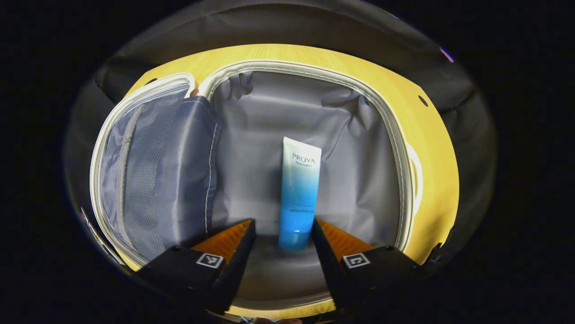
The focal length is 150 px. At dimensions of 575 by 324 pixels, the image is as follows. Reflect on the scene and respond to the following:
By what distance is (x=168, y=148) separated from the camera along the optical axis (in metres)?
0.081

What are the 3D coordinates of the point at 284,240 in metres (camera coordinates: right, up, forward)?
(-0.002, -0.090, 0.126)

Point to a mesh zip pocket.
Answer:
[135,166]

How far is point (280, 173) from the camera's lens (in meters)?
0.161

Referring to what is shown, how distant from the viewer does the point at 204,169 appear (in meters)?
0.107

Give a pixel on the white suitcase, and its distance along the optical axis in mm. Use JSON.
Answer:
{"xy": [406, 189], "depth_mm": 107}

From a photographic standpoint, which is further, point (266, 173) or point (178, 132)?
point (266, 173)

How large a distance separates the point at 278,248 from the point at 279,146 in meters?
0.136

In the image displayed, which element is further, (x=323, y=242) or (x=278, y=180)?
(x=278, y=180)

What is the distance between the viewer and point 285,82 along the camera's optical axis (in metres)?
0.152

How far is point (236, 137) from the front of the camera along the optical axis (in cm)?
15.7

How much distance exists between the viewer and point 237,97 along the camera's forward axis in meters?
0.157

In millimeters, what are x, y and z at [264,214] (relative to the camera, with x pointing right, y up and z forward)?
(-25, -63, 145)

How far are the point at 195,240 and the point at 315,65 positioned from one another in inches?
14.78

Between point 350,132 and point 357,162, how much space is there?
4.8 centimetres

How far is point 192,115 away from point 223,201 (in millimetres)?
103

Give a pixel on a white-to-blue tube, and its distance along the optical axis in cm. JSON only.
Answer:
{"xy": [297, 194], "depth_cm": 13.4}

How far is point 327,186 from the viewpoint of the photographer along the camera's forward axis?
0.160 meters

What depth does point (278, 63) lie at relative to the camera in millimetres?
124

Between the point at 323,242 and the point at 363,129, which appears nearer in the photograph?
the point at 323,242
